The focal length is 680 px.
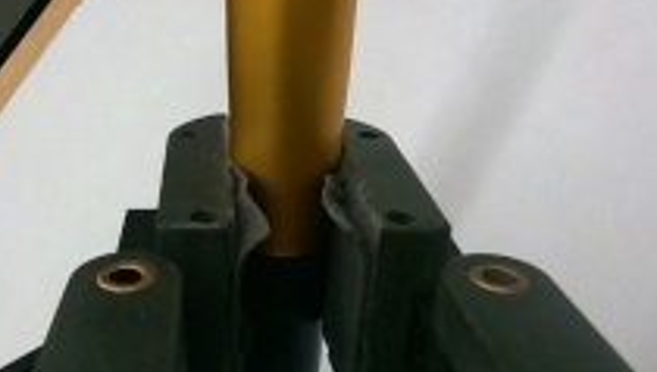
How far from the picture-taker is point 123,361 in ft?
0.20

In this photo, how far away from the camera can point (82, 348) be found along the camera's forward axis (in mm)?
61

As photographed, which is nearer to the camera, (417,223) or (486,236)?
(417,223)

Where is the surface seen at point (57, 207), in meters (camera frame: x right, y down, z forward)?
(-0.120, 0.010, 0.287)

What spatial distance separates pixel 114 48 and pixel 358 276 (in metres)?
0.30

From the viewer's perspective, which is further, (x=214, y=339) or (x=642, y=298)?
(x=642, y=298)

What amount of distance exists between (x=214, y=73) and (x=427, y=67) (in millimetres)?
99

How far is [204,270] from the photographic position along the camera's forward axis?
0.08m

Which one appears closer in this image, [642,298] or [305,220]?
[305,220]

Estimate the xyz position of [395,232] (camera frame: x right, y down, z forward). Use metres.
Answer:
(0.007, 0.005, 0.081)

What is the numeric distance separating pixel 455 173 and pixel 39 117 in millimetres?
244

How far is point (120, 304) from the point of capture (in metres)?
0.07

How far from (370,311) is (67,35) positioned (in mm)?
354

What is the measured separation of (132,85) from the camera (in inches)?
12.27

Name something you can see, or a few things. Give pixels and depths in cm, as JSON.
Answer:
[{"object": "pen-like stick", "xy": [292, 29], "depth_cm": 8.6}]

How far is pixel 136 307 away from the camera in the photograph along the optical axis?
68 mm

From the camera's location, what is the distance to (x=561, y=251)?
0.544ft

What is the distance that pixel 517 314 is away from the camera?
7.2cm
